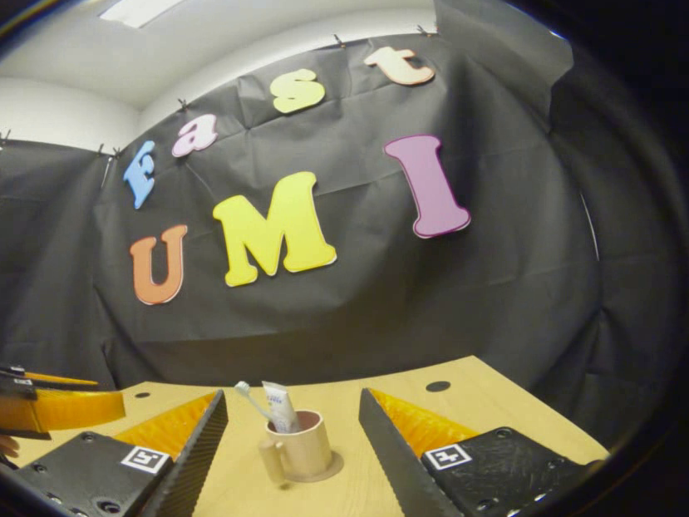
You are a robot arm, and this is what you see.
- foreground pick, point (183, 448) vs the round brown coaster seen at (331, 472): Point (183, 448).
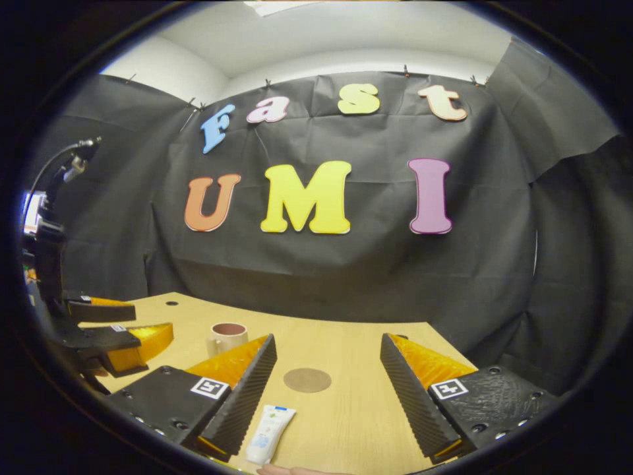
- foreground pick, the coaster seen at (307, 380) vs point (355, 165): The coaster seen at (307, 380).
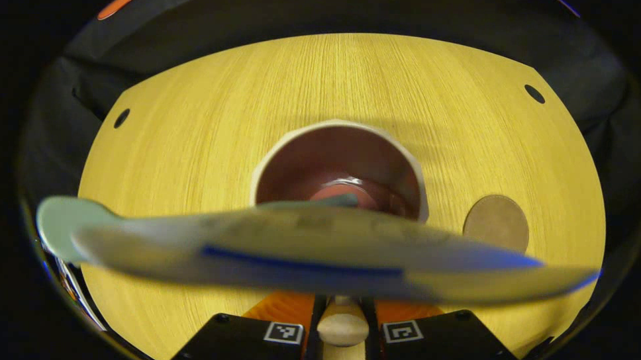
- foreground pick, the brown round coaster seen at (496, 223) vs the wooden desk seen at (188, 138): The brown round coaster.
